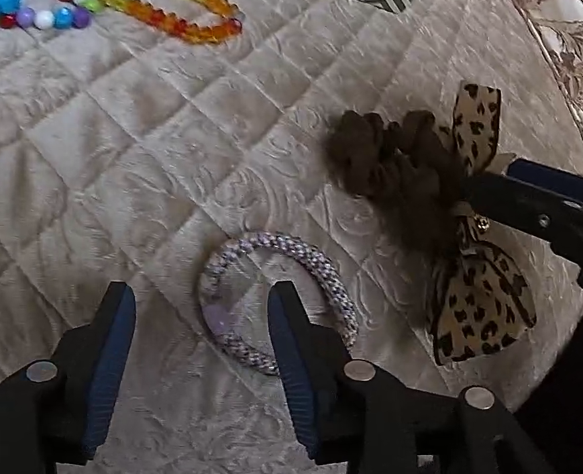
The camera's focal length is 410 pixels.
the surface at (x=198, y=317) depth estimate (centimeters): 14.3
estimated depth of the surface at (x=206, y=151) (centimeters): 16.3
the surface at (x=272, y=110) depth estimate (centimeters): 18.6
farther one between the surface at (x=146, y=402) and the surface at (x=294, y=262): surface at (x=294, y=262)
